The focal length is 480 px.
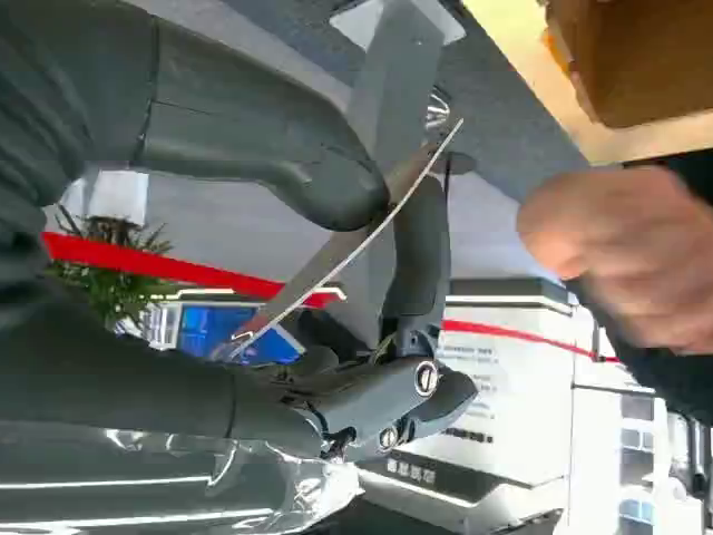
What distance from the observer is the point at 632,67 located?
20.0 centimetres

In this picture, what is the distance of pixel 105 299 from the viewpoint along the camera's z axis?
7.563 ft

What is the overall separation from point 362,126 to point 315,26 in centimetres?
44.2

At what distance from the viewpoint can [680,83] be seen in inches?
7.28

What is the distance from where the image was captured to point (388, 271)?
47.12 inches

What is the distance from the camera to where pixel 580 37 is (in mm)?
200

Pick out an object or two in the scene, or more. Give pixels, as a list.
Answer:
- card [348, 249]

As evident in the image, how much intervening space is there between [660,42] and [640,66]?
0.035ft

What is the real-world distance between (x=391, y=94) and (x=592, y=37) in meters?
1.108

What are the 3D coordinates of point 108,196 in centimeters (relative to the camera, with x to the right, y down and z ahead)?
(-128.6, -36.8, 254.6)

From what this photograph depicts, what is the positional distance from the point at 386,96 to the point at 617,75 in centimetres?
110.2

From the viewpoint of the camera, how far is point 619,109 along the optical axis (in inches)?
7.92

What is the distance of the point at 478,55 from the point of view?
5.046ft

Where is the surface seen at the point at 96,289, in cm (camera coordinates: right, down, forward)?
(-119.7, 10.0, 225.7)

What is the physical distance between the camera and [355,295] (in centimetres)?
117.4
